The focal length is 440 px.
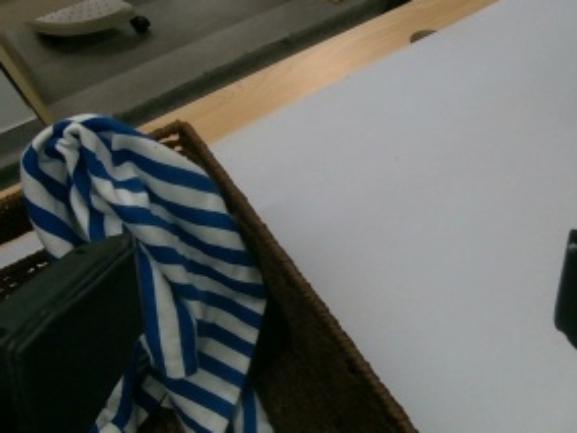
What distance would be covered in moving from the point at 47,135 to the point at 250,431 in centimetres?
19.5

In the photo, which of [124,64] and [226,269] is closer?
[226,269]

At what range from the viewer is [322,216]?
15.14 inches

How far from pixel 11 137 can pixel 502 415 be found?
149.1cm

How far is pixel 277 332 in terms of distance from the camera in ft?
1.037

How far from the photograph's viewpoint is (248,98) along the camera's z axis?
1.693 ft

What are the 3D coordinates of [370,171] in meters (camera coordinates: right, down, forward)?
(0.077, -0.042, 0.410)

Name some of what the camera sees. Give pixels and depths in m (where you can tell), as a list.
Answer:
- blue-and-white striped cloth (167, 261): 0.226 m
- dark woven basket (330, 383)

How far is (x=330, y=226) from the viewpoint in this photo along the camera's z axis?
0.377 meters

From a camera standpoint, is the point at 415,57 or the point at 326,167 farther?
the point at 415,57

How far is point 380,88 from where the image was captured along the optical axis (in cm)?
47.8

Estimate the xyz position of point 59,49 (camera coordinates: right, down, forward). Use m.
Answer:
(-0.862, -0.629, 1.692)

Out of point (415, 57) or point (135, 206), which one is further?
point (415, 57)

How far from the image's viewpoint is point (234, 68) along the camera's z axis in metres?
1.532

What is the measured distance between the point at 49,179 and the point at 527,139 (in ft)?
1.324

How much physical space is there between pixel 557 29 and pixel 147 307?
1.832 feet

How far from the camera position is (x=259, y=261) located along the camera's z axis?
267 mm

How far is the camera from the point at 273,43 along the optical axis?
159.9 cm
